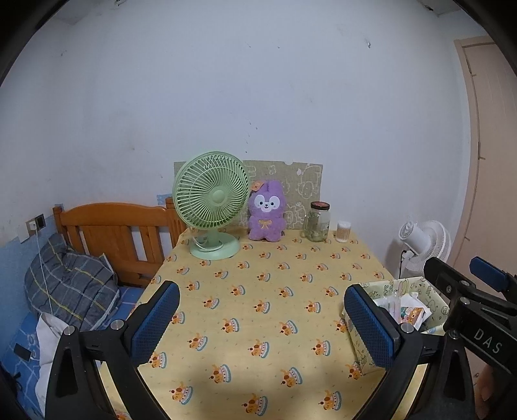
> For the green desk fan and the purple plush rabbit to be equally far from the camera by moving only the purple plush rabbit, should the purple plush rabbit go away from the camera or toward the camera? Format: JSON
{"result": "toward the camera"}
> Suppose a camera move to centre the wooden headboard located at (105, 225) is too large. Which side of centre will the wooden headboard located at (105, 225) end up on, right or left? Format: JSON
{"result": "right"}
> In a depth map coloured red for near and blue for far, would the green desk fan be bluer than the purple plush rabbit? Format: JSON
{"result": "no"}
